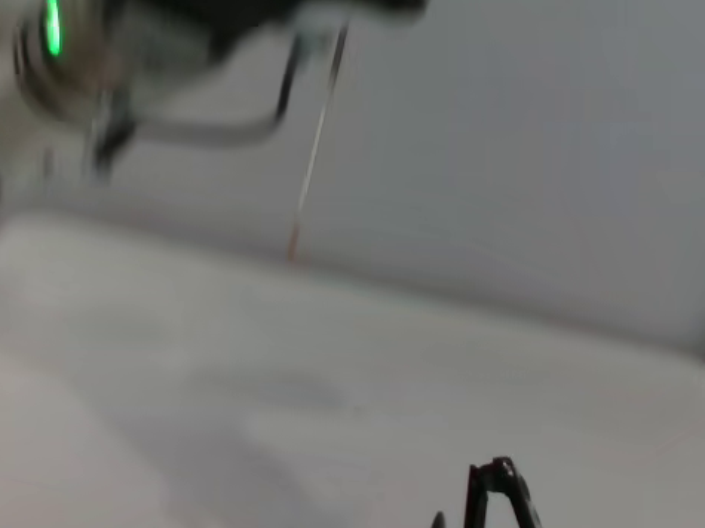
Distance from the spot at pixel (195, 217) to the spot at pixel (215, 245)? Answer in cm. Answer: About 2.4 cm
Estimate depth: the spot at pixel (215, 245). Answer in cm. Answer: About 61.0 cm
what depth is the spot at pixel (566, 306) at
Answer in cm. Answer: About 65.7 cm
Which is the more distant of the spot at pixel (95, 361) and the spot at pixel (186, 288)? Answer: The spot at pixel (186, 288)
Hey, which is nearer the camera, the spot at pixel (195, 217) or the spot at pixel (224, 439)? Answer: The spot at pixel (224, 439)
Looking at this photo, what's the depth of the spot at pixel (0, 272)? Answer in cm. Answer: About 47.9 cm
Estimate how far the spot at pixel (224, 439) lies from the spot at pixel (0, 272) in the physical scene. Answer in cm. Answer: About 16.2 cm
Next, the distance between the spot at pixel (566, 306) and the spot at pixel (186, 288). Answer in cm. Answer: About 28.5 cm
